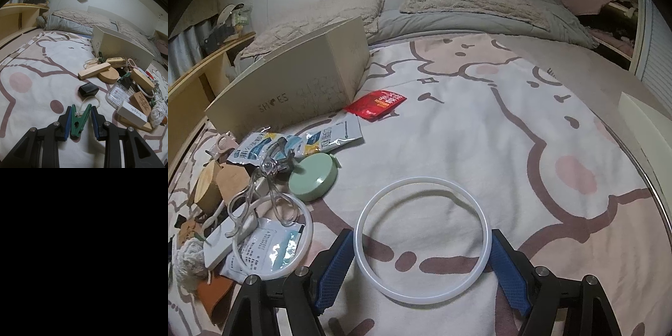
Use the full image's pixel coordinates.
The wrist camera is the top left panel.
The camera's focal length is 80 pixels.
1. Measure the black clip at pixel (88, 89) to the spot at pixel (50, 58), straight line. Tell me briefly.
Roughly 16.1 cm in a straight line.
2. How far does the camera sit from the green clothes peg at pixel (79, 121)? Answer in a sentence.
It's roughly 9.7 cm from the lens.
3. Estimate depth: the cream shoe box at pixel (119, 46). Answer in a sentence.
I'd say 26.1 cm.
4. dist the cream shoe box at pixel (119, 46) to the green clothes peg at pixel (79, 121)? Tell me briefly.
roughly 29.1 cm
5. How far off is the spot at pixel (79, 89) from the spot at pixel (75, 90)? Tell me briefly.
1.0 cm or so.
6. Give the depth of the spot at pixel (79, 89) relative to the camera. Tell me briefly.
Close to 15.2 cm.
7. Depth estimate for the black clip at pixel (88, 89), please. Tell me briefly.
Close to 14.3 cm.
8. I'm trying to figure out if the spot at pixel (62, 133) or the spot at pixel (50, 58) is closer to the camera. Which? Tell me briefly.
Going with the spot at pixel (62, 133).
